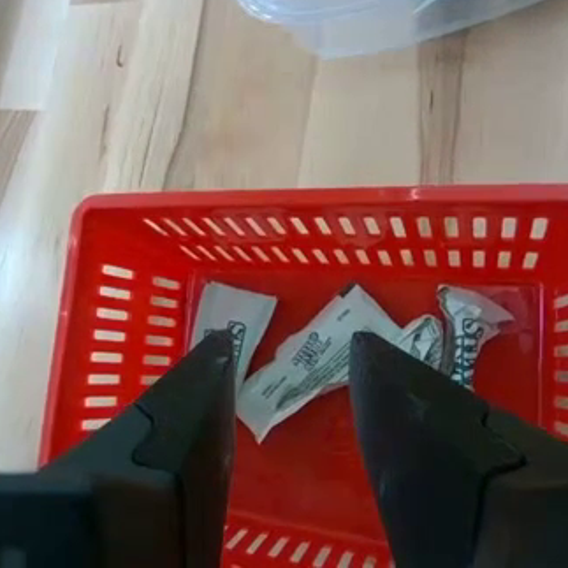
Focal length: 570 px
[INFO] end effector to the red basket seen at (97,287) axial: 6.9 centimeters.
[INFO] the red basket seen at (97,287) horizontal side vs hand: Left.
